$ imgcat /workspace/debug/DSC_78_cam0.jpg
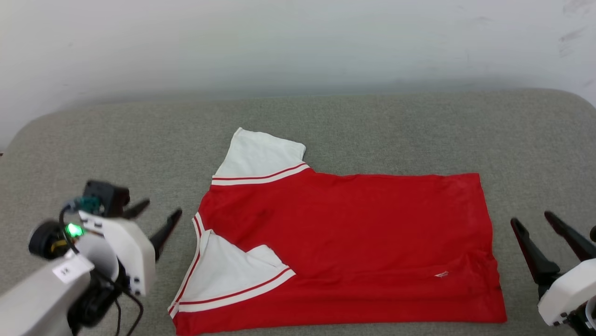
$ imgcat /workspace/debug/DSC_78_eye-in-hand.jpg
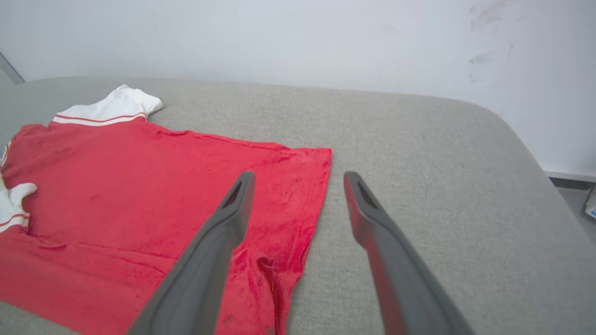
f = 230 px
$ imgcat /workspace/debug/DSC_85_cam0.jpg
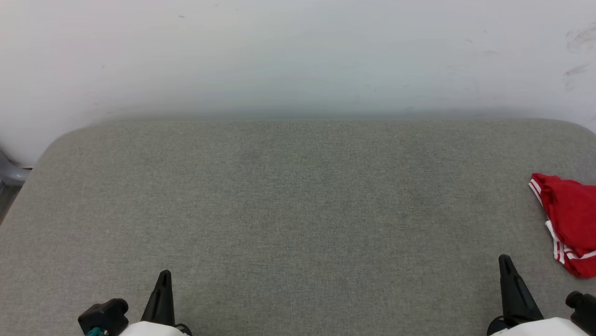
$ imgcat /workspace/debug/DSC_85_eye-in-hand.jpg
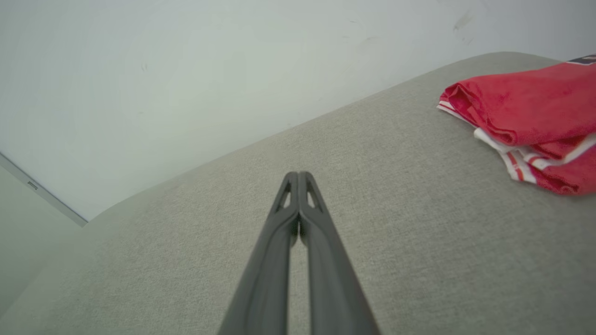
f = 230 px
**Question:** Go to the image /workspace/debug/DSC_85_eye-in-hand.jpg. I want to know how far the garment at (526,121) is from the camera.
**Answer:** 18.1cm

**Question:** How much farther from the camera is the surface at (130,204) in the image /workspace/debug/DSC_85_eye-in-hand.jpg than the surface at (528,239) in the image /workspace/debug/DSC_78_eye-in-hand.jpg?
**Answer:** 35.0cm

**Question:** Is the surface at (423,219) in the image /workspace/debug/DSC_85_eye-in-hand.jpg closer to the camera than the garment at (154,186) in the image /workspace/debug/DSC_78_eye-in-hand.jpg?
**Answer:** yes

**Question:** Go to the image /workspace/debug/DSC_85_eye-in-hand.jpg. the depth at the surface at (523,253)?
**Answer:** 14.8cm

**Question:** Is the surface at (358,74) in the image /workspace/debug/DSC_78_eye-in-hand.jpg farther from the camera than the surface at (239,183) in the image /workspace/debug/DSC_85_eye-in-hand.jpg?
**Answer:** yes

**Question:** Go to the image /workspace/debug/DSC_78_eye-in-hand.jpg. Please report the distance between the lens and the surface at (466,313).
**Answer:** 17.7cm

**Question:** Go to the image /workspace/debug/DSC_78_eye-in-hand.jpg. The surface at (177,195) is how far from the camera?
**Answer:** 24.9cm

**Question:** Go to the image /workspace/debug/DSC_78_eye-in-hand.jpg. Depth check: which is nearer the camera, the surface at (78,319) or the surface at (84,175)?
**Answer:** the surface at (78,319)

